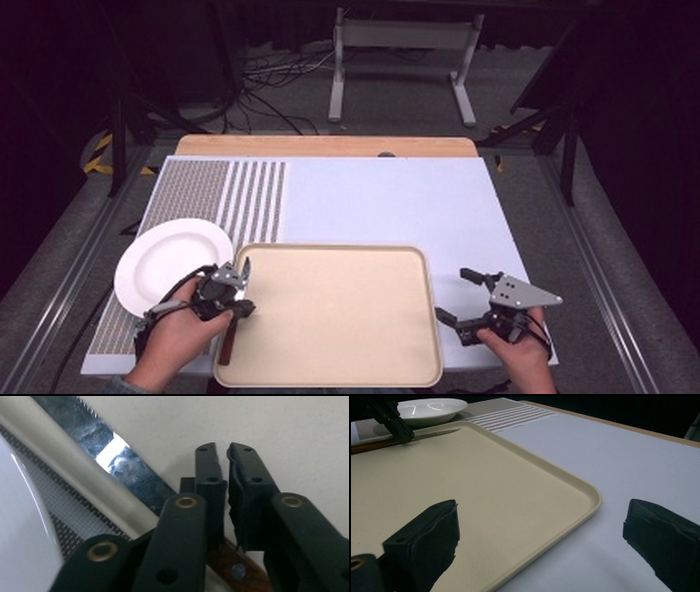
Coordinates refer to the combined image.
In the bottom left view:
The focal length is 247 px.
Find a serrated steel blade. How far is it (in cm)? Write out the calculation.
Location: (79, 424)
Edge pixels: (74, 439), (97, 416)
Span in the image = sqrt((97 - 74)^2 + (439 - 416)^2) = 33 px
Actual span: about 1.5 cm
Distance = focal length * actual span / span in the image = 247 * 1.5 / 33 = 11.2 cm
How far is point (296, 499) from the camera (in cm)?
7.5
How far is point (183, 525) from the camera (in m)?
0.064
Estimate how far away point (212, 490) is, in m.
0.079
